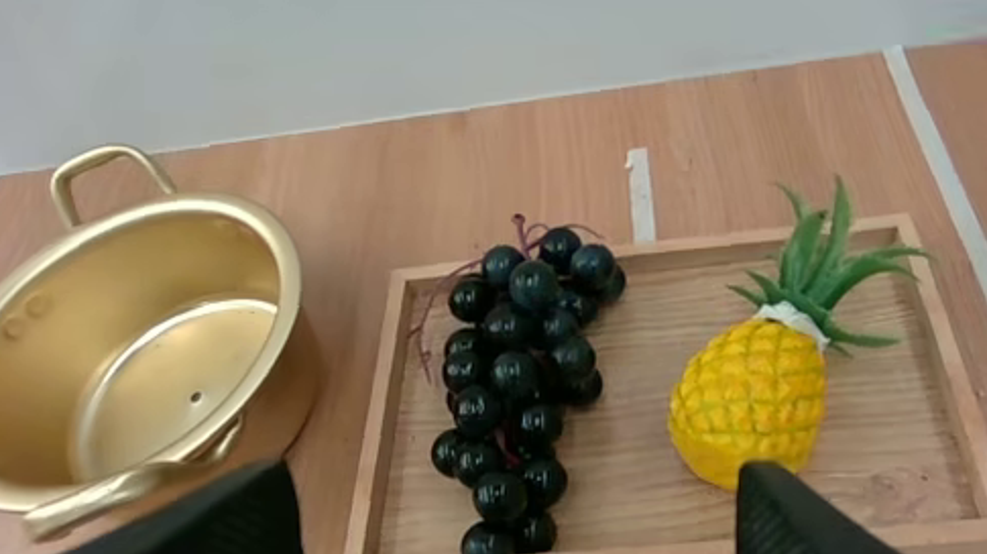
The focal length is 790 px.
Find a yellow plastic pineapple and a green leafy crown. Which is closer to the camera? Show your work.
Yellow plastic pineapple: pixel (751, 394), depth ≈ 28.7 cm
Green leafy crown: pixel (815, 267), depth ≈ 32.7 cm
Depths: 28.7 < 32.7
Closer to the camera: yellow plastic pineapple
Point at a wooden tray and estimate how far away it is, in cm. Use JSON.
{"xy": [906, 461], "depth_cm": 32.3}
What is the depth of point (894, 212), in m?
0.41
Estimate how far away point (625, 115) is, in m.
0.49
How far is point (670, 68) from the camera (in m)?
0.49
